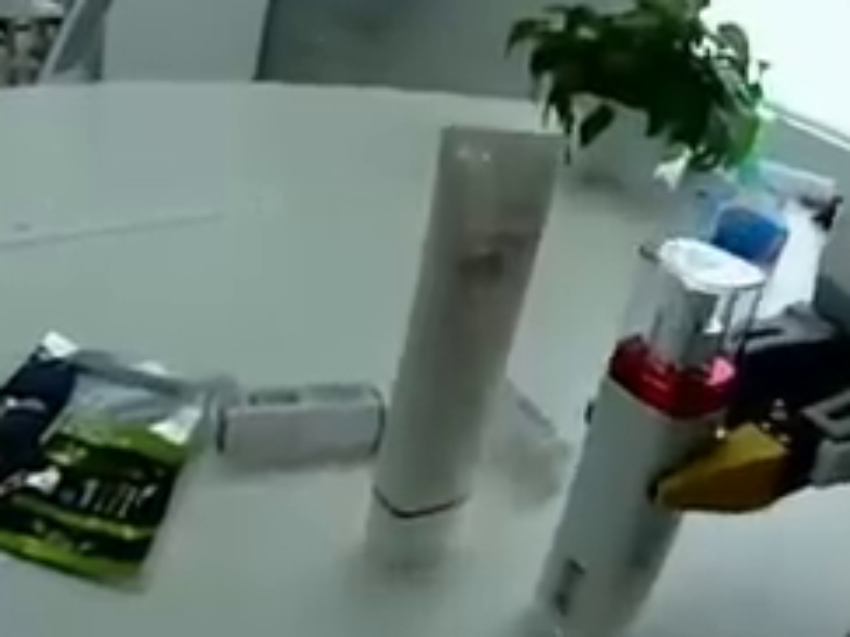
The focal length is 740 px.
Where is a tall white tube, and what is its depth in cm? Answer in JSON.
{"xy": [491, 173], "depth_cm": 23.4}
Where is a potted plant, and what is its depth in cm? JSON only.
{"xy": [641, 78], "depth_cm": 94.8}
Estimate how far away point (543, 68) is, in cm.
106.7
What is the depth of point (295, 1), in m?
3.708
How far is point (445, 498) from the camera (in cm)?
30.2
